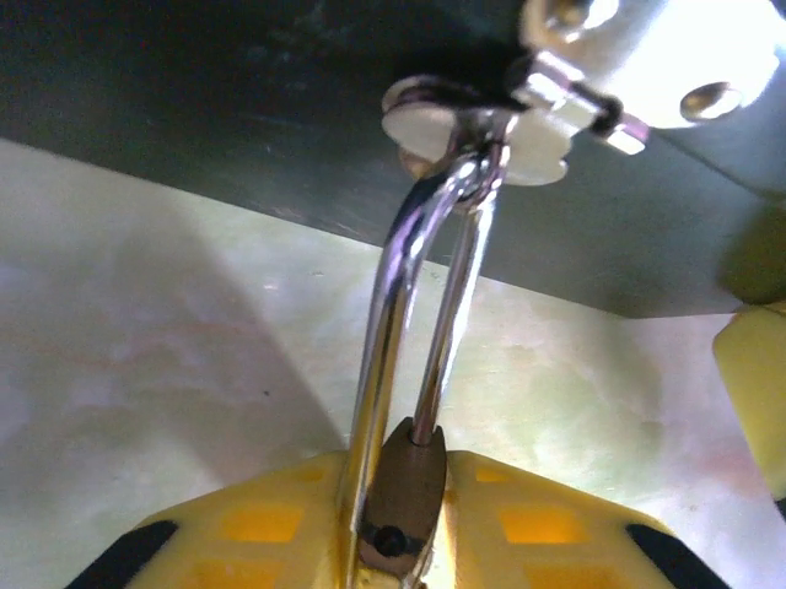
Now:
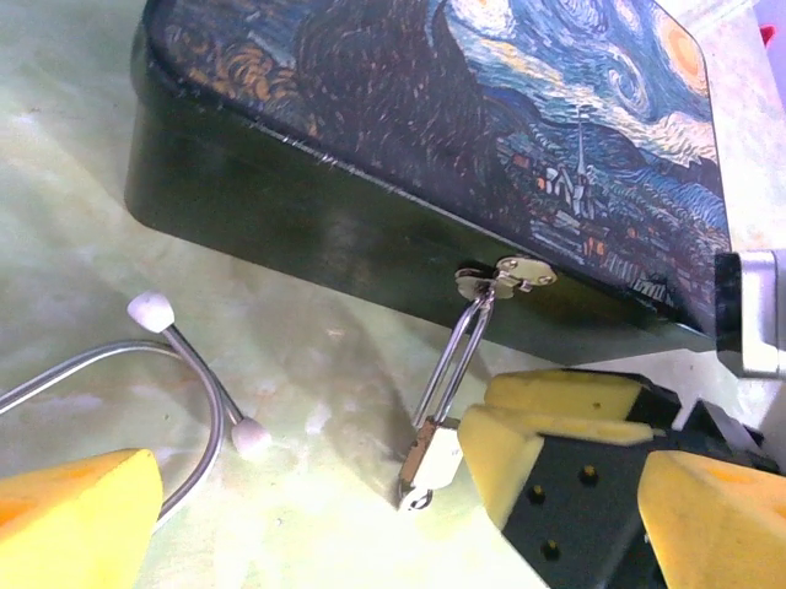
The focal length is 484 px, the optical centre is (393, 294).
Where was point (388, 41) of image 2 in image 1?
out of view
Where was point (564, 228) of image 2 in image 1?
out of view
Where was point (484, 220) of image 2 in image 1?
out of view
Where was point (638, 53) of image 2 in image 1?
out of view
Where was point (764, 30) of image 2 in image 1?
out of view
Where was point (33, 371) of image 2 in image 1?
out of view
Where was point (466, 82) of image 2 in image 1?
out of view
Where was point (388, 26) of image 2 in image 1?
out of view
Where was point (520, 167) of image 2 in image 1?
out of view
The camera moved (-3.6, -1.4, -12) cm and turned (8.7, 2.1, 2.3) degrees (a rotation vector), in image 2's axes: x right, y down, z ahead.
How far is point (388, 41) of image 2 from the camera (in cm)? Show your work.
Same point in image 1: out of view, so can't triangulate
Depth by eye: about 13.8 cm
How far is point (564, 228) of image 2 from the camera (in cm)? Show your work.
Same point in image 1: out of view, so can't triangulate
Depth by eye: about 16.0 cm
